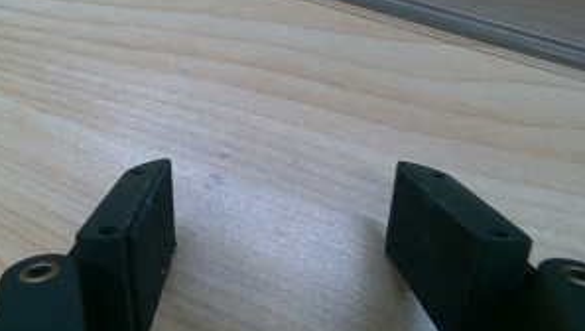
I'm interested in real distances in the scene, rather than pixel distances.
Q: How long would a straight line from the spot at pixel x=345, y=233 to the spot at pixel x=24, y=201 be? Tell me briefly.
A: Straight line: 8.6 cm.
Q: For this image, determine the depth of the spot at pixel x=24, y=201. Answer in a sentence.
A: That's 10.8 cm.
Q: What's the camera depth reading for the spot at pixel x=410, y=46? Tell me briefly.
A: 15.0 cm or so.
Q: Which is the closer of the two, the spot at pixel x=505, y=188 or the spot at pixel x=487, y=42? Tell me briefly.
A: The spot at pixel x=505, y=188, it seems.
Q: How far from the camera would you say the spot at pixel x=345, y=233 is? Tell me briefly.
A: Close to 11.2 cm.
